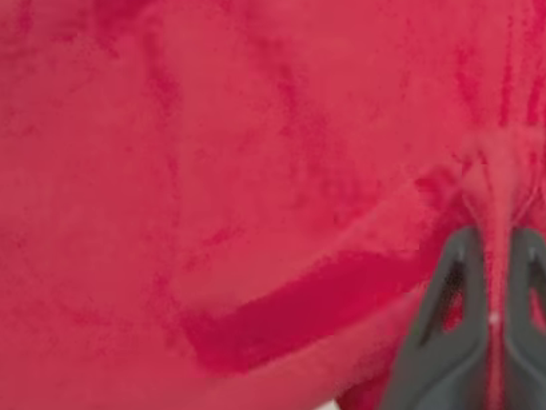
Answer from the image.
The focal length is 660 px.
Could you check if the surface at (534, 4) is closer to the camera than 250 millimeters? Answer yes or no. Yes.
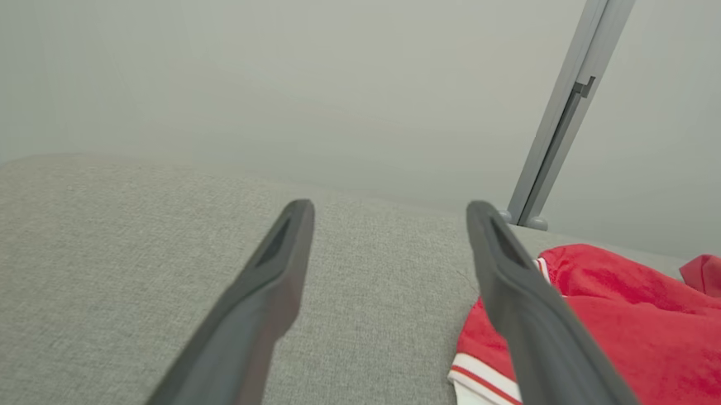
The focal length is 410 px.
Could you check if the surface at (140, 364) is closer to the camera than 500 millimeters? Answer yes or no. Yes.
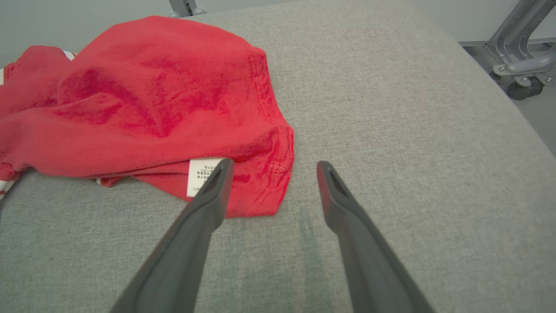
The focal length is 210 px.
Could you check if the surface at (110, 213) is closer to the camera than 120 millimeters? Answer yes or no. No.
